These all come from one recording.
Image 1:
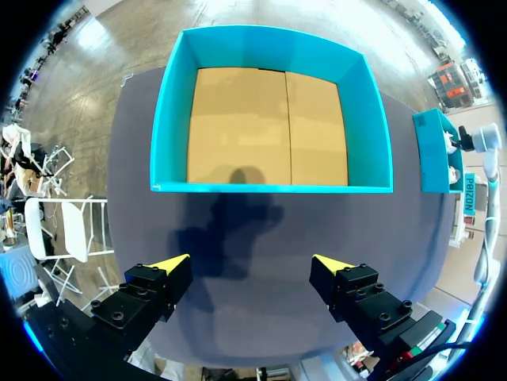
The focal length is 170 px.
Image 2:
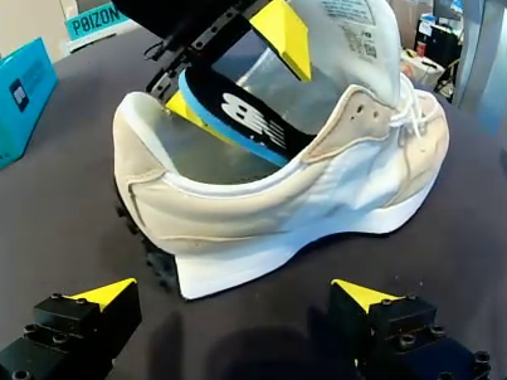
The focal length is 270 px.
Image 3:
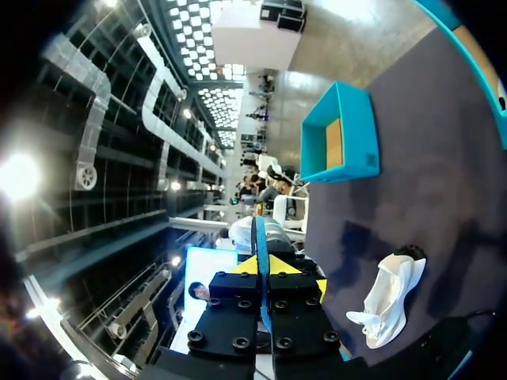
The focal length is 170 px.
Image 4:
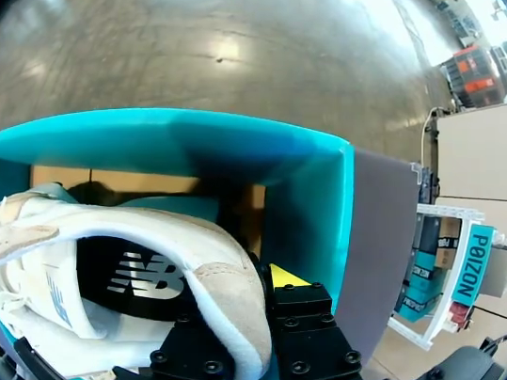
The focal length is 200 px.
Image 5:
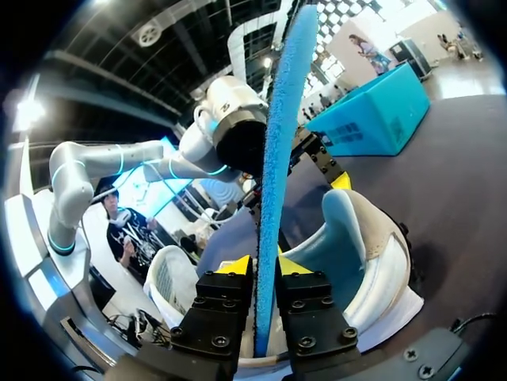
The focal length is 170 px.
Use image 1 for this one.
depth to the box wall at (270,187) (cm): 19.5
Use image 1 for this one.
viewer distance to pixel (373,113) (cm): 23.2
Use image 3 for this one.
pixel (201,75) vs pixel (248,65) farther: pixel (201,75)
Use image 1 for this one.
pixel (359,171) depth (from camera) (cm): 30.6
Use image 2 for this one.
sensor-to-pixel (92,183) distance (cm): 24.5
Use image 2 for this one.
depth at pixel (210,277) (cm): 15.2
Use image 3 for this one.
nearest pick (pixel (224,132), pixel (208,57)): pixel (208,57)
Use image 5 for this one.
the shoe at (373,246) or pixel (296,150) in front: shoe at (373,246)
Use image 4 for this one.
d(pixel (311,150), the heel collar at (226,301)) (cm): 7.5
